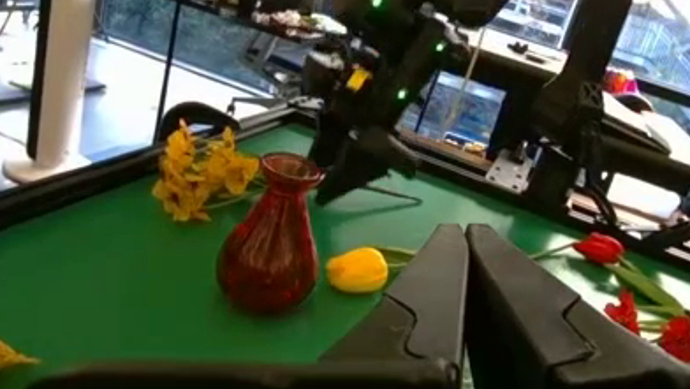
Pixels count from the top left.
### How far into the scene is pixel (682, 342), counting from the camera?
A) 43.5 centimeters B) 126.1 centimeters C) 74.1 centimeters
A

### Estimate the camera's range to pixel (625, 249).
A) 67.4 centimeters B) 102.8 centimeters
A

### What's farther from the viewpoint: pixel (587, 120) or pixel (571, 328)?
A) pixel (571, 328) B) pixel (587, 120)
B

### Pick the farther one: pixel (678, 222) or pixel (284, 252).
A) pixel (284, 252) B) pixel (678, 222)
B

### How far is pixel (220, 319) from where the picture was taken?
A) 62.3 centimeters B) 38.4 centimeters
B

